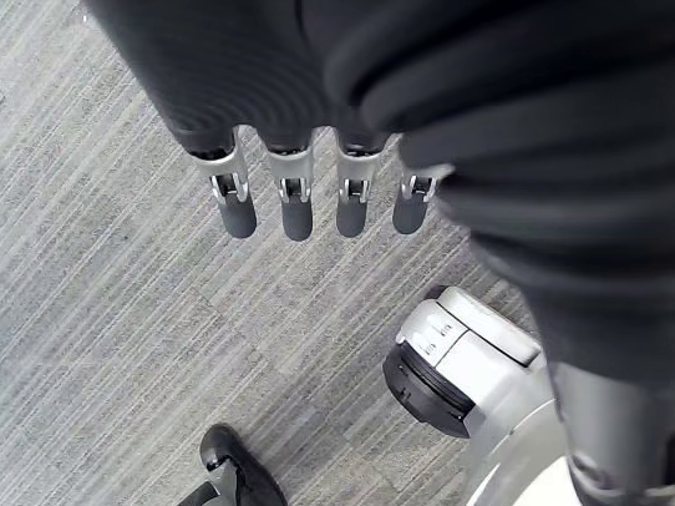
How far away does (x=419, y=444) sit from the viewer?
52.9 cm

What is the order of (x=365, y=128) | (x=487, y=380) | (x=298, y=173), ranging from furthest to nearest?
(x=487, y=380) → (x=298, y=173) → (x=365, y=128)

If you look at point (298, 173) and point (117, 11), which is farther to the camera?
point (298, 173)

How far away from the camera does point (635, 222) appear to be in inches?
2.07

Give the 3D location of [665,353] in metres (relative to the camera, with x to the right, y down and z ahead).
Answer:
(0.052, 0.016, 0.059)

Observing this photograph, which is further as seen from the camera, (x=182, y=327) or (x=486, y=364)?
(x=182, y=327)

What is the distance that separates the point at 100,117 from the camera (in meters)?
0.56

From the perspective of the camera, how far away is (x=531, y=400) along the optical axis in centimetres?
21.2

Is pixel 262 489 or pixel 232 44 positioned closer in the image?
pixel 232 44

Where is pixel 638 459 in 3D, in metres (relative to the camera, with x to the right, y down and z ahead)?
(0.058, 0.040, 0.071)

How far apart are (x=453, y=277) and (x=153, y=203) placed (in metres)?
0.44

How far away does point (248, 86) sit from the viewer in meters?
0.08

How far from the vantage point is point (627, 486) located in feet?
0.25

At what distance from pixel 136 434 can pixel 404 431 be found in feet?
1.34

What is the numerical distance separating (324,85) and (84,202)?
2.033ft

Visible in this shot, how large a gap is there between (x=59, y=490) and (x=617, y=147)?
33.46 inches

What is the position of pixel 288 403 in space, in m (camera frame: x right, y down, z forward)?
(-0.071, 0.219, 0.548)

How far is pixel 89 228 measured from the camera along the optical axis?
568 millimetres

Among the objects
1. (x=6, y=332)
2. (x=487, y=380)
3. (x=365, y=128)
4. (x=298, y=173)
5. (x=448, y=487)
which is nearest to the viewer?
(x=365, y=128)

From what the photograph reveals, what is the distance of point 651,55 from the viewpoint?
49 mm

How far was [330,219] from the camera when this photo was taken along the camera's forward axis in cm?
52.8

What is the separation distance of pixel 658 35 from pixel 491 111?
21 millimetres

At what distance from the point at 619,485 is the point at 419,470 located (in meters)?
0.53
